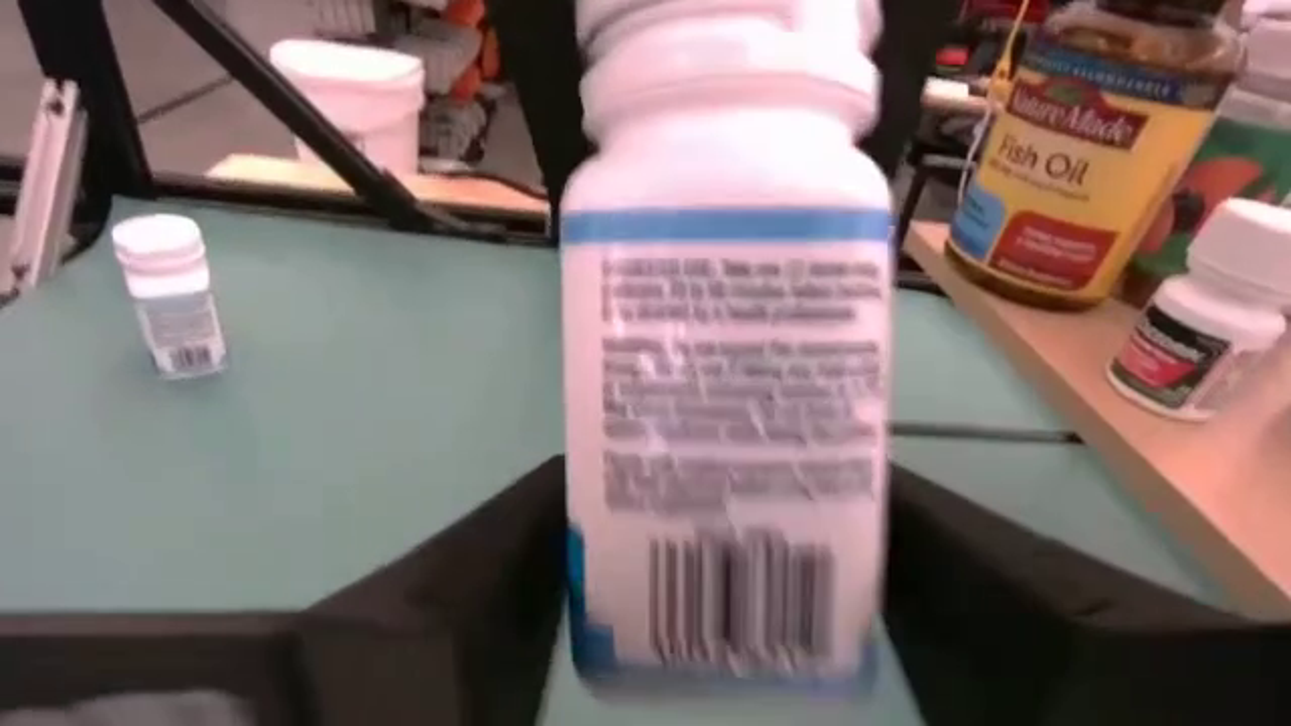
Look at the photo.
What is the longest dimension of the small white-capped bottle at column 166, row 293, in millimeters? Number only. 93
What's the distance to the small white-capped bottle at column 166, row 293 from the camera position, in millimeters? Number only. 346
